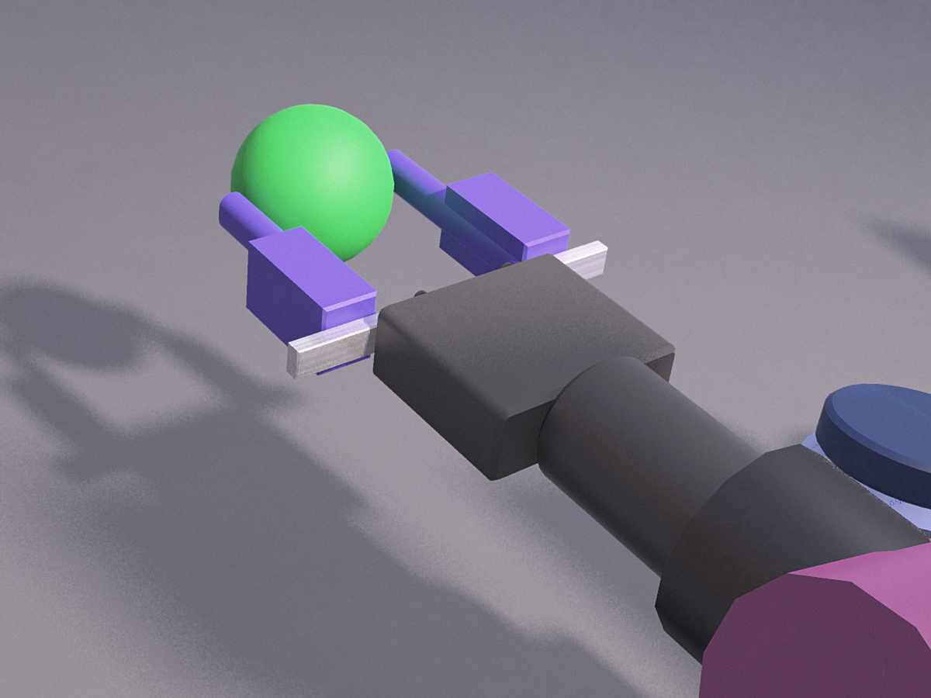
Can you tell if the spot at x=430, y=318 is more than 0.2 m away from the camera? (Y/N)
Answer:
Y
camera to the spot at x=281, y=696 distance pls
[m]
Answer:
about 0.494 m
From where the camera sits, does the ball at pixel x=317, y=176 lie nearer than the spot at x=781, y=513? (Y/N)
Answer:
N
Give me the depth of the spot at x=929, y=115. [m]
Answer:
about 1.604 m
